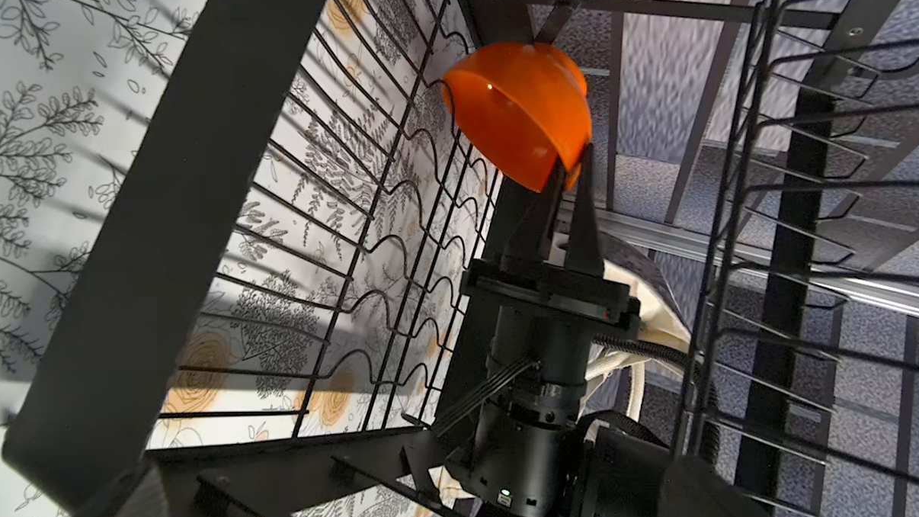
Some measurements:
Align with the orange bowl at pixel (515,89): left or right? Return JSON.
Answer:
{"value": "right"}
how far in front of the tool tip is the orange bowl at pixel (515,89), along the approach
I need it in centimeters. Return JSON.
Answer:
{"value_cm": 22.1}
